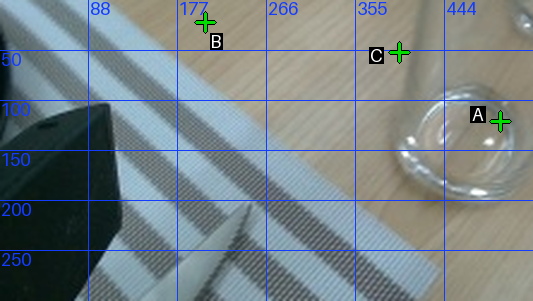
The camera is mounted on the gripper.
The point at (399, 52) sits 0.24 metres from the camera.
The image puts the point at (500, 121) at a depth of 0.15 metres.
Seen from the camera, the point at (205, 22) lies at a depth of 0.26 metres.
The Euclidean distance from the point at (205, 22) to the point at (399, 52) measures 0.10 metres.
